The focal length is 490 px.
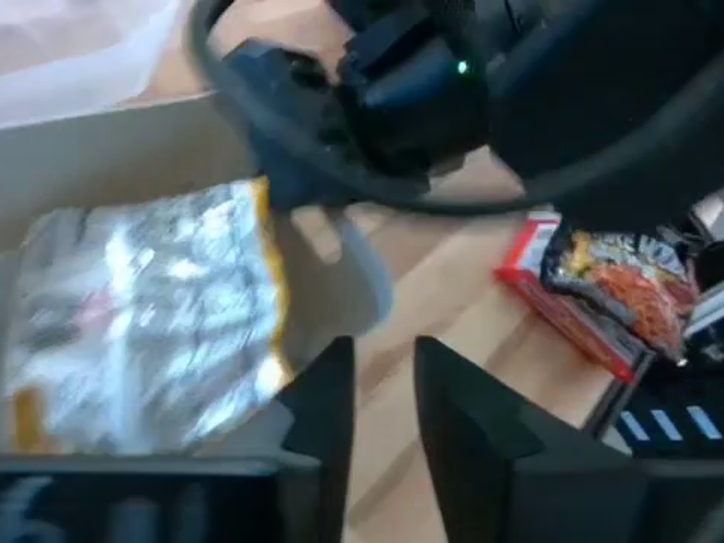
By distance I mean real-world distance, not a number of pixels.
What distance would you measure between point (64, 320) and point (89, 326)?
1.0 cm

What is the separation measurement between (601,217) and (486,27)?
9.2cm

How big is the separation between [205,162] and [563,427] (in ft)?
0.82

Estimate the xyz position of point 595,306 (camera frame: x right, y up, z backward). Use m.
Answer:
(0.174, -0.027, -0.369)

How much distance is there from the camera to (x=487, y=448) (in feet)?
0.21

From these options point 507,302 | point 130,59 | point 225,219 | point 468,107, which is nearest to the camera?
point 468,107

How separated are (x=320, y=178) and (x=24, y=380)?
131 millimetres

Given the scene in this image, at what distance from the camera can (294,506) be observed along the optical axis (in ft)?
0.12

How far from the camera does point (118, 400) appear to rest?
0.17 m

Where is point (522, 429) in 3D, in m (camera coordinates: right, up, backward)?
(0.022, -0.021, -0.066)

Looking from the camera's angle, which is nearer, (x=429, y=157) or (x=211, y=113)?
(x=429, y=157)

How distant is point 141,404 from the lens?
178mm

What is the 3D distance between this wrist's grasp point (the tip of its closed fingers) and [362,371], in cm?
21.3

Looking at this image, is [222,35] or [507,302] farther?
[507,302]

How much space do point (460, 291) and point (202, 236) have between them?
222 mm

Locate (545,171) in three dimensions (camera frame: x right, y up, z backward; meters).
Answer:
(0.046, 0.025, -0.124)

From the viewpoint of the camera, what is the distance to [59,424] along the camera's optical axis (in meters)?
0.17

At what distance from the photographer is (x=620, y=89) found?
0.11 meters

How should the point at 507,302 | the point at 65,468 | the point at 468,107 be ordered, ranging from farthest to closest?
the point at 507,302 > the point at 468,107 > the point at 65,468

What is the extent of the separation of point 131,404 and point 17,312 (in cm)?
6.1

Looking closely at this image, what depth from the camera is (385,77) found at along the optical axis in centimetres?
19.9

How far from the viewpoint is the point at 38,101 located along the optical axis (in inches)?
10.82

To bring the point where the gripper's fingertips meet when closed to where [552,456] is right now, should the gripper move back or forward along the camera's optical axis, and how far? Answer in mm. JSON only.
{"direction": "back", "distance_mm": 51}

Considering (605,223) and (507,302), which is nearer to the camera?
(605,223)

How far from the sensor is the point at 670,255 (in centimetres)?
38.7

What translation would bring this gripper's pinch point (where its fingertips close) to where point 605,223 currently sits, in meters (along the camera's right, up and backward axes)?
(0.056, 0.032, -0.017)

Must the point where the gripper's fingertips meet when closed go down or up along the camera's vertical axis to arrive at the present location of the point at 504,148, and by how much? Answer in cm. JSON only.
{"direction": "up", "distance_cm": 5.1}
